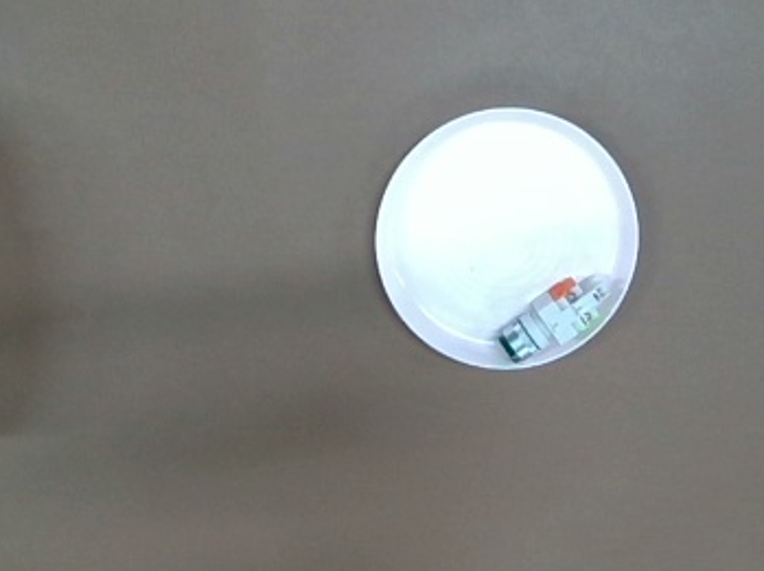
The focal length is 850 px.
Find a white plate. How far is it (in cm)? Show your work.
Position in the image: (508, 204)
Edges: (377, 239), (638, 239)
Apparent span = 638 − 377 = 261 px
Physical span ≈ 18.5 cm
Depth = focal length × physical span ÷ apparent span = 850 × 18.5 ÷ 261 = 60.2 cm
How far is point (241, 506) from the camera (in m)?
0.66
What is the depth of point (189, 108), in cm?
60.0
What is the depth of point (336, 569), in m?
0.67
